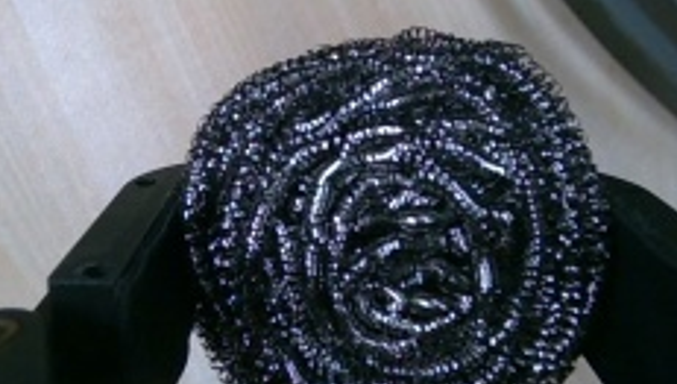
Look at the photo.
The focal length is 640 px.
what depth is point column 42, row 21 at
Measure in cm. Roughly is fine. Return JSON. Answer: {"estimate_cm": 17}
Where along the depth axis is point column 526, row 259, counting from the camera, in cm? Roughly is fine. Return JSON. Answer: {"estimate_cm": 7}
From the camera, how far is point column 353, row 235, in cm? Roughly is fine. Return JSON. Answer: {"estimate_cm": 7}
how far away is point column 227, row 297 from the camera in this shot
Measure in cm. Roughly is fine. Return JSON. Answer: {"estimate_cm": 7}
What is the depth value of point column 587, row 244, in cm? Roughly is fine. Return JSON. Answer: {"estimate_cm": 7}
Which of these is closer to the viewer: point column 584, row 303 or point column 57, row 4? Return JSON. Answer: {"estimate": "point column 584, row 303"}
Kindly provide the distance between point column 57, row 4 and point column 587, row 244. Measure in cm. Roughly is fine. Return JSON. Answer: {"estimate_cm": 15}
